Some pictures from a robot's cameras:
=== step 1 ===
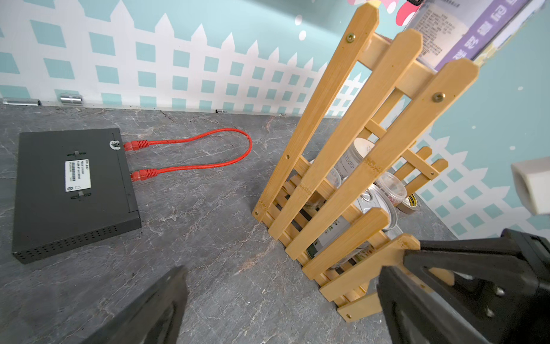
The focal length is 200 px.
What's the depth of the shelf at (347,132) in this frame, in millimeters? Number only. 194
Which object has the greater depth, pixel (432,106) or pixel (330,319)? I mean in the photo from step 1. pixel (330,319)
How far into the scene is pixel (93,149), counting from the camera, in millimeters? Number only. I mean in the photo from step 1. 282
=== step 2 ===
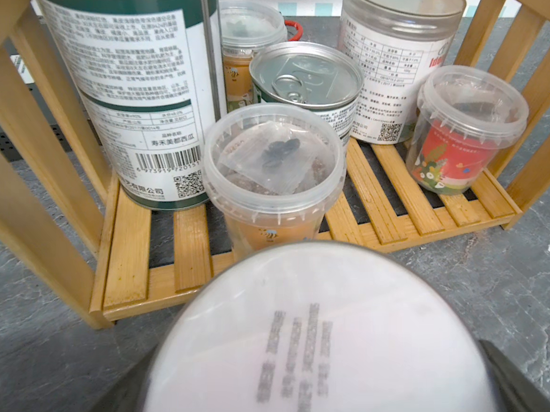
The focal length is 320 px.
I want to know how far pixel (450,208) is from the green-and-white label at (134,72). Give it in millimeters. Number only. 211
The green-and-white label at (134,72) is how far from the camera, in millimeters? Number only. 138
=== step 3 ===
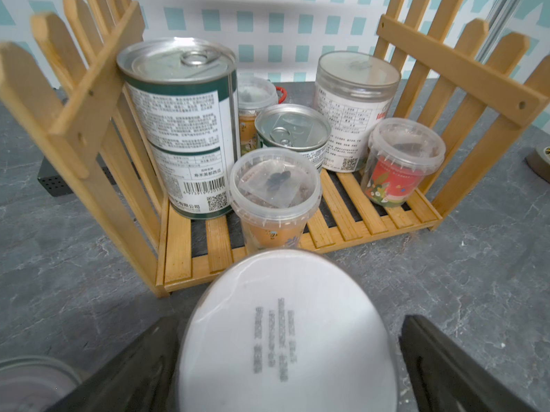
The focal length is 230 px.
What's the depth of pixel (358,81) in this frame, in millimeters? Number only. 202
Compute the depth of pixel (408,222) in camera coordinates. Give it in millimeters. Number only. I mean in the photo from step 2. 212
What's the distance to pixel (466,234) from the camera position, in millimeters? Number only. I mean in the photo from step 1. 589
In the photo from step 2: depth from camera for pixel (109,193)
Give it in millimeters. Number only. 215
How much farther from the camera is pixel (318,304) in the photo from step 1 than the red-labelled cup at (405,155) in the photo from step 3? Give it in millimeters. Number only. 97
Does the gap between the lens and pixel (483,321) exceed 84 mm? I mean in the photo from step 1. Yes
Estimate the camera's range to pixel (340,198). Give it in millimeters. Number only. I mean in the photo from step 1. 224
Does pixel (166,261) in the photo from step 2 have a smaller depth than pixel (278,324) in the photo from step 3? No
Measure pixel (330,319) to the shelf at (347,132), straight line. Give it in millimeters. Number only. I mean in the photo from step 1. 248
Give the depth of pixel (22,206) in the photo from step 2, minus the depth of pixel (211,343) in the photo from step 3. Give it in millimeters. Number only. 34
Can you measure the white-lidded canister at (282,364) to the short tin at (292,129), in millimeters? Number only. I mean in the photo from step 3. 184
